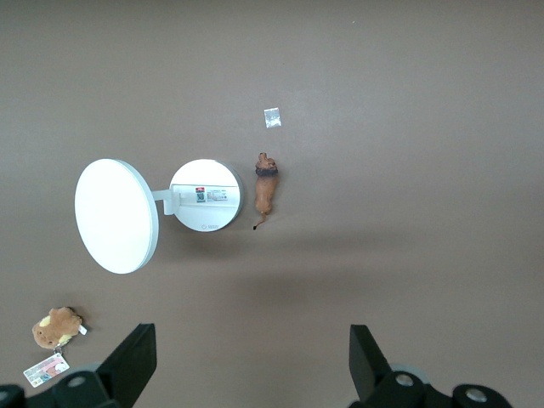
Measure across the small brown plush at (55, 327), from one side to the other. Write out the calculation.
True span ≈ 5.5 cm
Edge pixels: (46, 317), (68, 340)
Apparent span = √((68 − 46)² + (340 − 317)²) = 32 px
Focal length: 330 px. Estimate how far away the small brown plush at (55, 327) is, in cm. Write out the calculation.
Depth = focal length × true span / apparent span = 330 × 5.5 / 32 = 56.7 cm
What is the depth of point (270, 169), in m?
0.483
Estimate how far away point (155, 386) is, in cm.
61.2
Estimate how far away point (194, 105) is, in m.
0.545
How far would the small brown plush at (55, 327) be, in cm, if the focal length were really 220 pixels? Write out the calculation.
Depth = focal length × true span / apparent span = 220 × 5.5 / 32 = 37.8 cm
